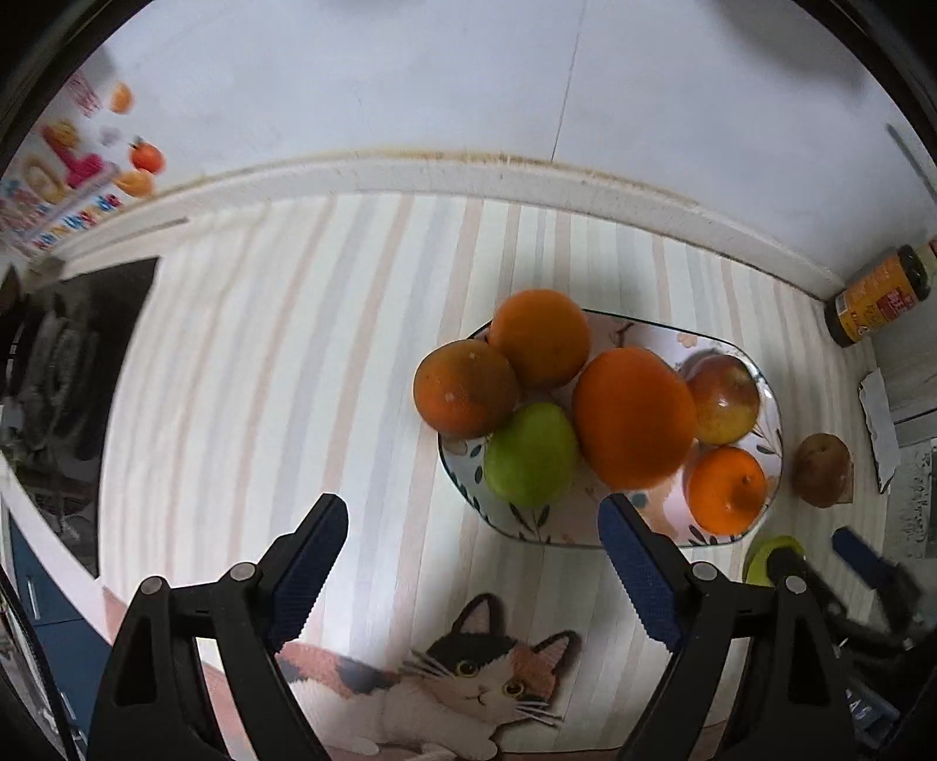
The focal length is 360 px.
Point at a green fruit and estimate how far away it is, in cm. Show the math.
Position in the image: (530, 454)
Edge pixels: (494, 495), (570, 424)
Span in the image = sqrt((570 - 494)^2 + (495 - 424)^2) = 104 px
Real span: about 5.6 cm
Depth = focal length * real span / span in the image = 360 * 5.6 / 104 = 19.4 cm
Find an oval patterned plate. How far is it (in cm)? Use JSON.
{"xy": [645, 334], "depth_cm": 23.4}
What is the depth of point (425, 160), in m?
0.256
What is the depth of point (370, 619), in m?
0.207
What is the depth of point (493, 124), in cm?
22.1
